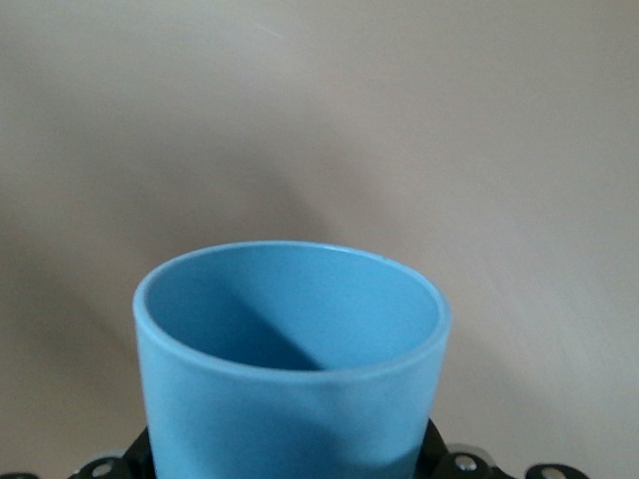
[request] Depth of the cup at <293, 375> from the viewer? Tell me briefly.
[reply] 8.3 cm from the camera.
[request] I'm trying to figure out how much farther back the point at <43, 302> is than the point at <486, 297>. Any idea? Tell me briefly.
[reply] About 4.9 cm further away.
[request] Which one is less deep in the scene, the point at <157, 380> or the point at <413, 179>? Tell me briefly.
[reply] Going with the point at <157, 380>.
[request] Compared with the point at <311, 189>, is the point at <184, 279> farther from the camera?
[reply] No.
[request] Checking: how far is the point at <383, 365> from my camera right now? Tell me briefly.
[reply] Maybe 8.8 cm.
